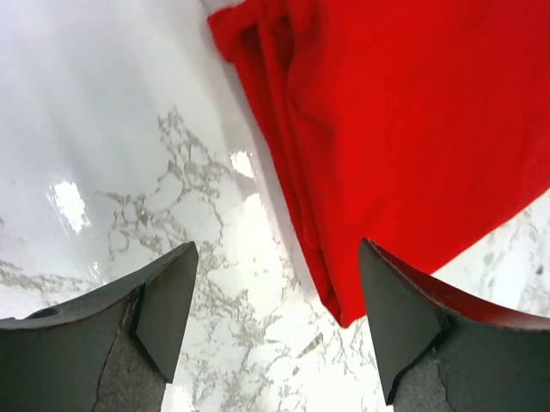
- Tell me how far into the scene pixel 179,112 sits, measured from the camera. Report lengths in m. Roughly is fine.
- It's about 0.17 m away.
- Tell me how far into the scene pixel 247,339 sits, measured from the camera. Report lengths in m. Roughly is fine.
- It's about 0.22 m away.
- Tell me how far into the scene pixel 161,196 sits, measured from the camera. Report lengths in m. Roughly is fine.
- It's about 0.18 m away.
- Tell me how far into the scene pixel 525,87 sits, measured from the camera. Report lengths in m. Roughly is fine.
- It's about 0.24 m away.
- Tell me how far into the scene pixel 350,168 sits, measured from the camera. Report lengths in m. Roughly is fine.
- It's about 0.18 m away.
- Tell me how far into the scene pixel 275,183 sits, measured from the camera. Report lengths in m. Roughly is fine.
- It's about 0.20 m away.
